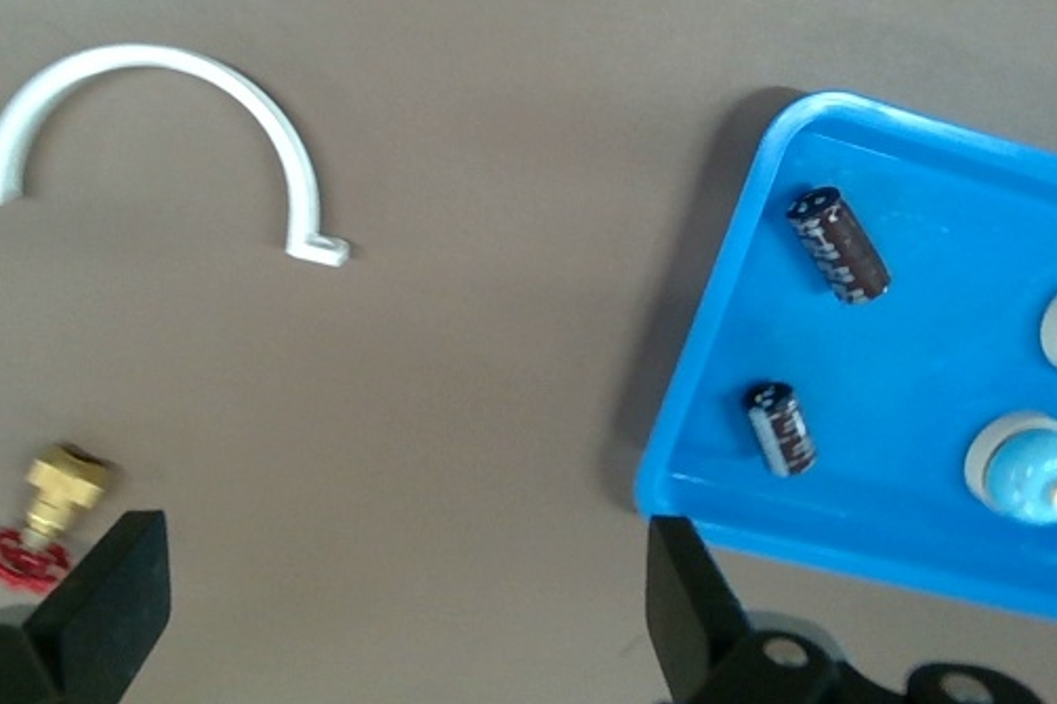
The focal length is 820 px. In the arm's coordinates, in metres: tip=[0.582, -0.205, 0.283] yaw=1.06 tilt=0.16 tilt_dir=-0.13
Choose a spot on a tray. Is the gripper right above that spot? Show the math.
Tray: at (925, 366)
Where the gripper would land: (407, 243)
Gap right in the image ≈ 0.305 m
Gap up in the image ≈ -0.087 m
Image right, in the arm's axes = (cos(yaw), sin(yaw)) = (cos(1.06), sin(1.06)) = (0.489, 0.872)
Image up, in the arm's axes = (-sin(yaw), cos(yaw)) = (-0.872, 0.489)
Move = gap right × image right + gap up × image up = 0.305 × (0.489, 0.872) + (-0.087) × (-0.872, 0.489) = (0.225, 0.223) m
Goal = tip + move = (0.582, -0.205) + (0.225, 0.223) = (0.807, 0.018) m
Length of the move = √(0.225² + 0.223²) = 0.317 m
Lined up (within 0.02 m)? 0.317 ≥ 0.02, so no
